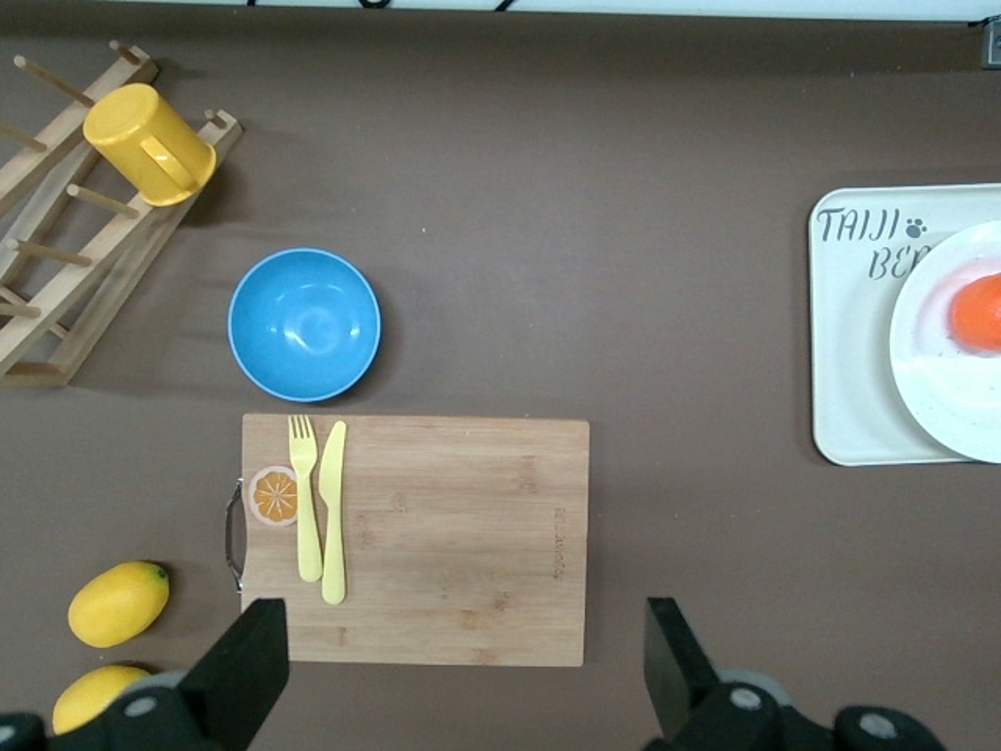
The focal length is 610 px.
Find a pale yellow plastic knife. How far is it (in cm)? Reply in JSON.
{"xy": [332, 465], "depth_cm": 57.4}
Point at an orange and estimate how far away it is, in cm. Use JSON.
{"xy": [975, 313], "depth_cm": 55.8}
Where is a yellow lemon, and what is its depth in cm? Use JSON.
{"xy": [119, 601], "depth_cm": 54.2}
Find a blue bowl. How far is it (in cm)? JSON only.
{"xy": [304, 309], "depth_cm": 57.2}
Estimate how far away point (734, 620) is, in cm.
59.2
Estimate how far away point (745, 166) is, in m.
0.586
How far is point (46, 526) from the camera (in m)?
0.591
